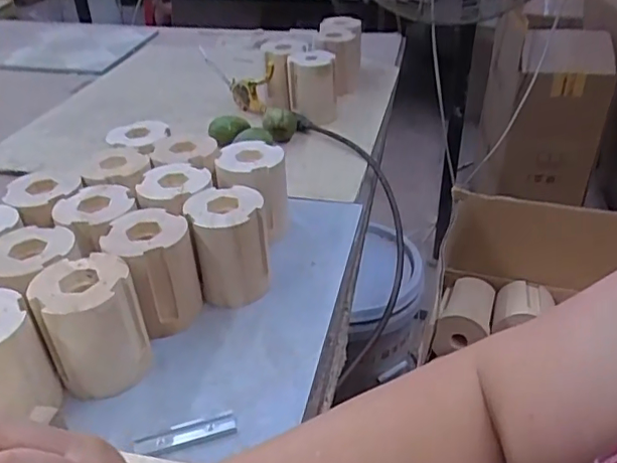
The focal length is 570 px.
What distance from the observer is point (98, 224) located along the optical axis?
0.543m

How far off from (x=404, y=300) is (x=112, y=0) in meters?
1.693

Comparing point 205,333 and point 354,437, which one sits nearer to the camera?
point 354,437

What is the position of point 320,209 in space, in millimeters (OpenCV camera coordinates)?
(15, -27, 713)

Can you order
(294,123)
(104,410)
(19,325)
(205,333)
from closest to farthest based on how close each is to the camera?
(19,325)
(104,410)
(205,333)
(294,123)

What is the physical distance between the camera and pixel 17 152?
873 millimetres

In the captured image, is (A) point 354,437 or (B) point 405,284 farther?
(B) point 405,284

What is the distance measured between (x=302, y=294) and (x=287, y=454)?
0.999 ft

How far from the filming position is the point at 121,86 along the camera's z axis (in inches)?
45.28

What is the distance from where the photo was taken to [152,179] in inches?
23.95

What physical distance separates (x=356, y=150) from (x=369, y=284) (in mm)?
294

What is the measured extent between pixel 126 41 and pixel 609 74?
122.1cm

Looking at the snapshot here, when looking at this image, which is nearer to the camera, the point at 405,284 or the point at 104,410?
the point at 104,410

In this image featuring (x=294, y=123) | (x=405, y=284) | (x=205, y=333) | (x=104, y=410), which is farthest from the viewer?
(x=405, y=284)

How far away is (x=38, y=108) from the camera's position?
40.08 inches

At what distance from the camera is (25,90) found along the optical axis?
1.106m

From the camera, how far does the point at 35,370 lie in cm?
44.8

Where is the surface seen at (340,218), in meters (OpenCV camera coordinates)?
(0.041, -0.016, 0.709)

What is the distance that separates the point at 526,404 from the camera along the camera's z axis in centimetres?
27.6

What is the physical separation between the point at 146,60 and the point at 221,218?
0.862m

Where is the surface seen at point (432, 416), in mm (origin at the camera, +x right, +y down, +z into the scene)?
(65, 96, 294)

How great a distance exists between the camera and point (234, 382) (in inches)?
19.65

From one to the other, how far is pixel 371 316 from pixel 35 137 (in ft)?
2.060
